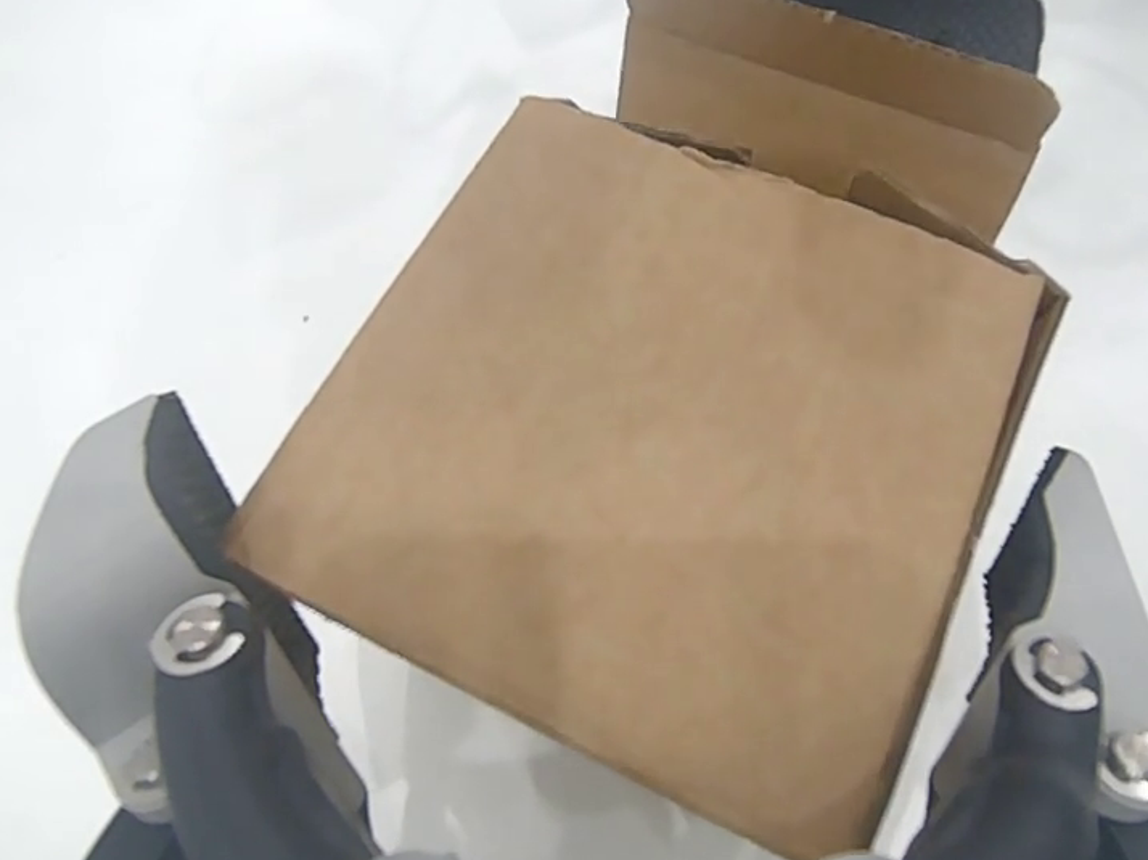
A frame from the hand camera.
Measured side to side, is the cardboard seen at column 661, row 449 larger than 7cm?
=> Yes
How far away does the cardboard seen at column 661, row 449 sit from the point where this was shot in centimetres?
=> 10.1cm
